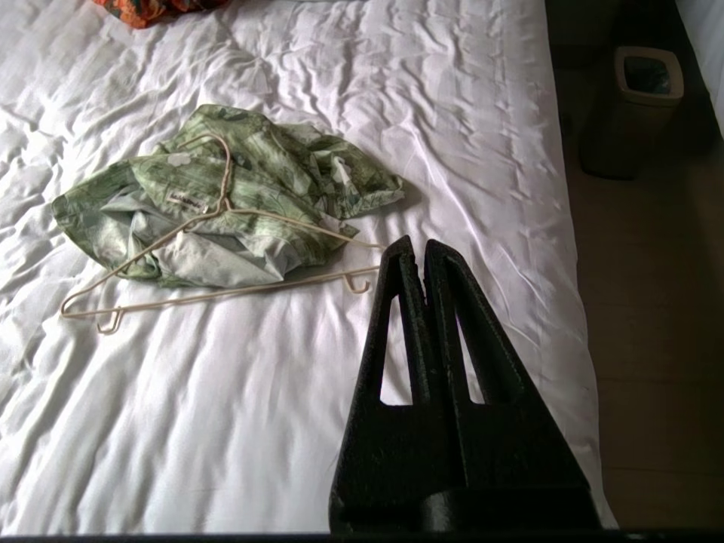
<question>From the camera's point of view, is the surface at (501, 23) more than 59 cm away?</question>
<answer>Yes</answer>
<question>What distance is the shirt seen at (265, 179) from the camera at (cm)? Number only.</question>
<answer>63.6</answer>
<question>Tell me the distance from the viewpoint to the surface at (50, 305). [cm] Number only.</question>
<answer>60.5</answer>
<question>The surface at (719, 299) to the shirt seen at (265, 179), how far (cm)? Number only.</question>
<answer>126.1</answer>
